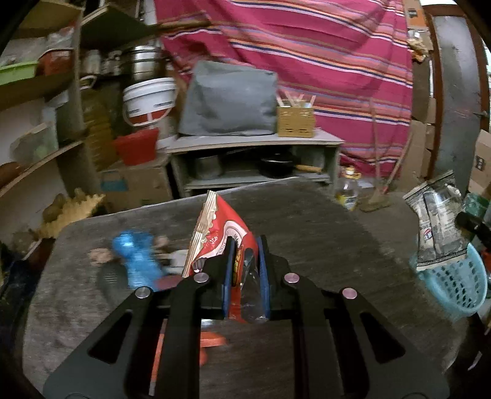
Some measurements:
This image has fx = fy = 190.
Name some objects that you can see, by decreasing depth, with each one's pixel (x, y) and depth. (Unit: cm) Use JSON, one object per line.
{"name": "cooking oil bottle", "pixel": [347, 193], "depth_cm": 107.6}
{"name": "white plastic bucket", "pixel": [146, 103], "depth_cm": 76.9}
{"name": "gray fabric cover", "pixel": [222, 99], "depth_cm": 75.1}
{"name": "red plastic container", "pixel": [138, 147], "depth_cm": 68.9}
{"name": "cooking oil bottle", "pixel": [98, 140], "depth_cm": 68.3}
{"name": "cardboard box", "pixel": [125, 187], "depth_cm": 68.0}
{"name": "blue plastic bag", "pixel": [135, 247], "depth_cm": 23.1}

